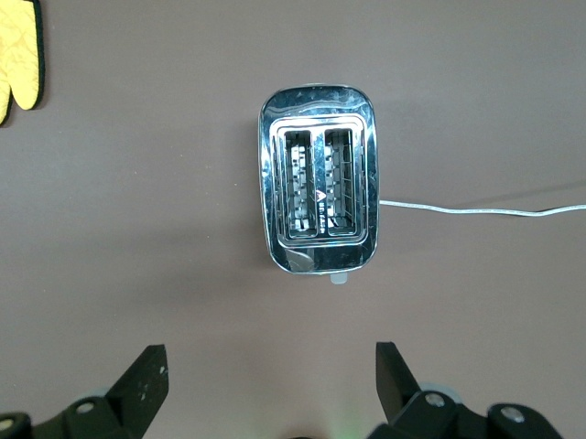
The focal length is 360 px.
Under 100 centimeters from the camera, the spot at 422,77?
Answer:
yep
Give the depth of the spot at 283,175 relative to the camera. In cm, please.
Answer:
46.3 centimeters
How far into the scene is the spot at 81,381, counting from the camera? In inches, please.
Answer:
27.3 inches
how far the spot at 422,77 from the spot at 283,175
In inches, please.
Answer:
13.5 inches
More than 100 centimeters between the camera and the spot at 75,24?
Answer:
nope
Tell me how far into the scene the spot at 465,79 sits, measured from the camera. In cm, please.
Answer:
61.7 centimeters
